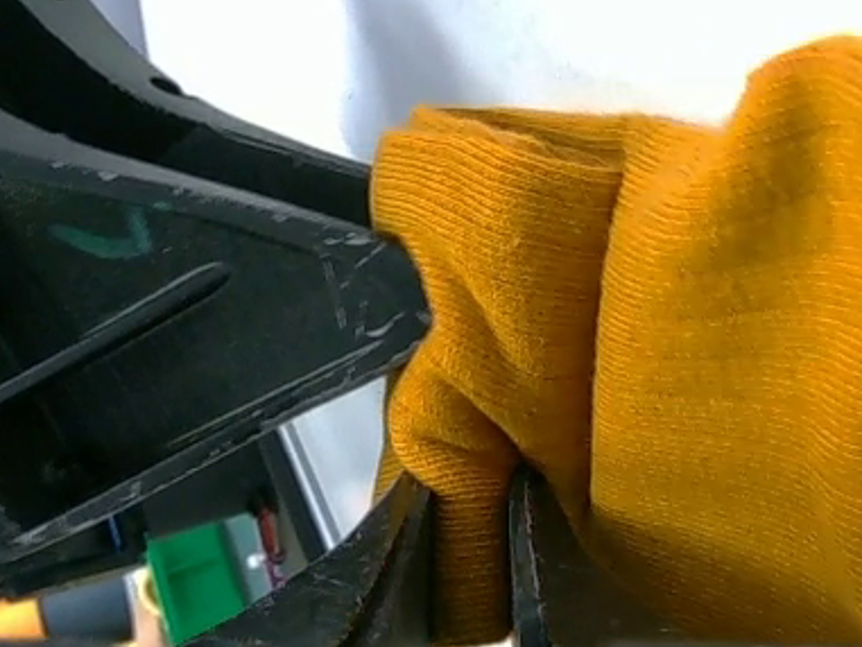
Input: Sideways move to line up with the mustard-orange ribbed fabric sock, please. Roughly is fine.
Output: 37 millimetres to the right
Input: What depth would a depth sensor at the camera report for the mustard-orange ribbed fabric sock? Roughly is fine.
Output: 82 millimetres
